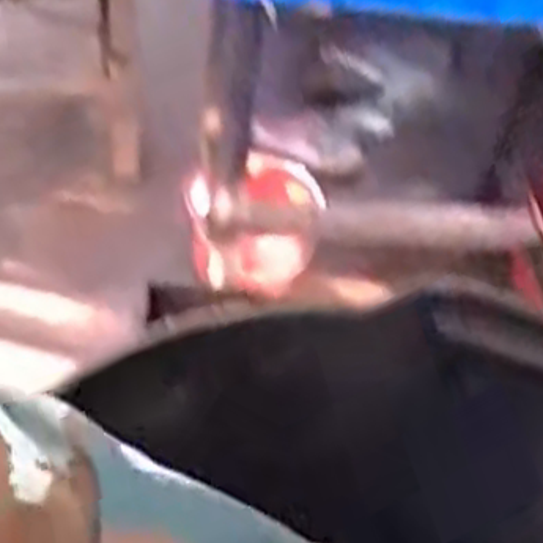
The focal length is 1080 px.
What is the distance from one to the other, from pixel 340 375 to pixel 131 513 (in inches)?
11.11

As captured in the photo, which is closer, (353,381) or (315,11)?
(353,381)

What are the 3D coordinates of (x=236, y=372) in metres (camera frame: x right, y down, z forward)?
(-0.015, 0.045, 0.485)

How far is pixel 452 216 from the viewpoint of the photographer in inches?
64.49

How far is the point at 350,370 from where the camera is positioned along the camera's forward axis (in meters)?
0.490

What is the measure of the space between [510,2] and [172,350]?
84.6cm

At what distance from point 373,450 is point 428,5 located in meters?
0.805

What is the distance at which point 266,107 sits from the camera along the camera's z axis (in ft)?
6.255

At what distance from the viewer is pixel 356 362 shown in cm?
48.8

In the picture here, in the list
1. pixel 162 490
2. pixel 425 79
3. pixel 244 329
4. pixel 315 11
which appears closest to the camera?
pixel 162 490

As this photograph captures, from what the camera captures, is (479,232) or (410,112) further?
(410,112)

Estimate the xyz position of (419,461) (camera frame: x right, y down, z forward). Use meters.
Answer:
(0.070, 0.090, 0.514)

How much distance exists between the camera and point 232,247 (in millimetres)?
1647

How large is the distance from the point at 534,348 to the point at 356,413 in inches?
3.37

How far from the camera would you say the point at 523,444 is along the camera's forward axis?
506mm

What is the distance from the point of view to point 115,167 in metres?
2.026

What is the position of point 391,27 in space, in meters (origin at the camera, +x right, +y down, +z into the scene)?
(0.239, -0.487, 2.150)

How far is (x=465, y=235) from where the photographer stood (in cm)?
163.7

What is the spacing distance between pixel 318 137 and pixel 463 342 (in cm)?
156.8

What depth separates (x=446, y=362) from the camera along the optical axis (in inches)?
19.27

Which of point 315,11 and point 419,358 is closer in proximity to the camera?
point 419,358

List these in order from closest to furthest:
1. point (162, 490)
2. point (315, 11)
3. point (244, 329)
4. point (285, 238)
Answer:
point (162, 490) → point (244, 329) → point (315, 11) → point (285, 238)

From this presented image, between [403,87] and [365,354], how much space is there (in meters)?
1.896
